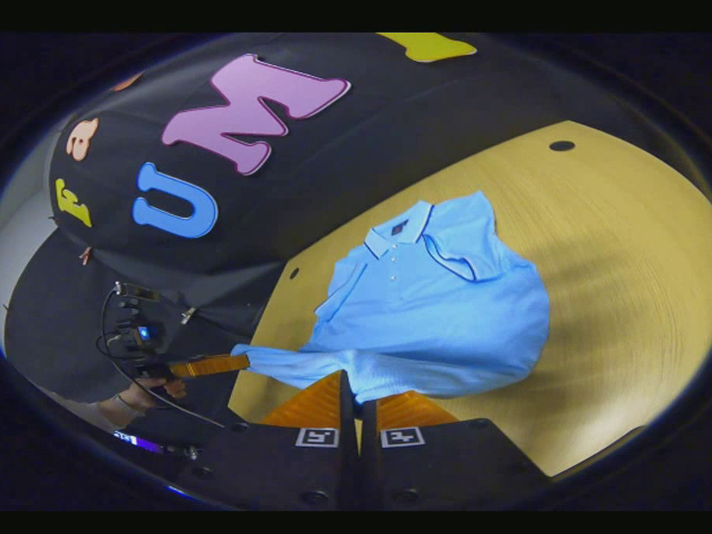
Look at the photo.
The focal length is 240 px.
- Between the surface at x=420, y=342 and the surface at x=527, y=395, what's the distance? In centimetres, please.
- ~16.1 cm
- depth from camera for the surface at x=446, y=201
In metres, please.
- ~0.409 m
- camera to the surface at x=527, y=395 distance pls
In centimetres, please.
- ~14.3 cm
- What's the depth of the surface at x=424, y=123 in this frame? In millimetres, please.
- ~395 mm
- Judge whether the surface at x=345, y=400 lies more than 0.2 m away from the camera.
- no
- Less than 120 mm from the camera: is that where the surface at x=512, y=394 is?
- no
